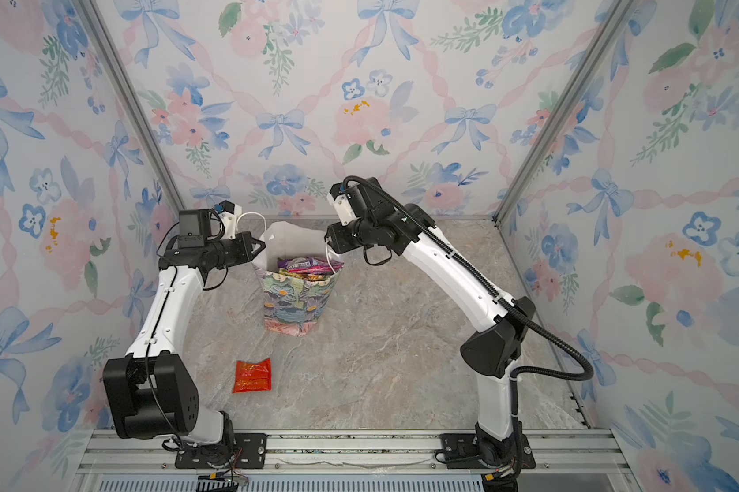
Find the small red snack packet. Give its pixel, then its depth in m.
(249, 377), 0.847 m
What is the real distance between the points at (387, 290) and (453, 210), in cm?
46.0
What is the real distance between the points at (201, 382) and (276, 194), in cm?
65.8
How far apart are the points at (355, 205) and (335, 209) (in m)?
0.105
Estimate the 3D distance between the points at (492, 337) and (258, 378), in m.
0.582
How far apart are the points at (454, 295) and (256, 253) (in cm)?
45.4
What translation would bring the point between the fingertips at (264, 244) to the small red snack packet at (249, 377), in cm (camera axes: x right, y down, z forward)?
-4.2, 34.1, 2.0
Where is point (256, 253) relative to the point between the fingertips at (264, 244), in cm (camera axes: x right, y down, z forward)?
-1.1, 2.3, -4.2
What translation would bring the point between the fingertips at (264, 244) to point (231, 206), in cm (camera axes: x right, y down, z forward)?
-6.3, -8.6, -7.0
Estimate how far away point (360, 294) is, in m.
1.028
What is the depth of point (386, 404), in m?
0.824
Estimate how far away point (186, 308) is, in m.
0.533
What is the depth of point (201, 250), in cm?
60.3
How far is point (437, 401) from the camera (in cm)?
82.7
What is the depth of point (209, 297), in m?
1.017
